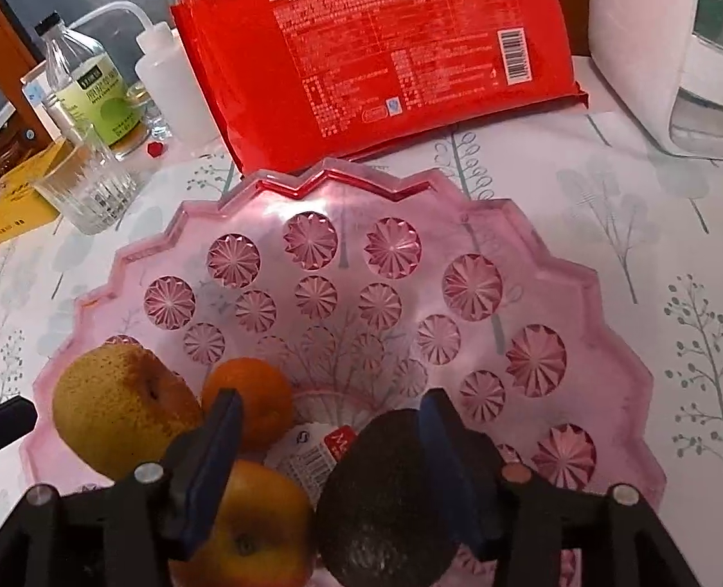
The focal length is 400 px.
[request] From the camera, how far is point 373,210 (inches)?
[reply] 7.4 inches.
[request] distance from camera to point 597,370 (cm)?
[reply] Around 12.5 centimeters.
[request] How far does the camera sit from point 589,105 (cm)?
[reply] Depth: 28.1 centimeters.
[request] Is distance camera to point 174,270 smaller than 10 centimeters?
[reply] no
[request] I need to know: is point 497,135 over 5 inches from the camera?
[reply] yes
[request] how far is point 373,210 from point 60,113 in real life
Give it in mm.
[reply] Somewhere around 428 millimeters.
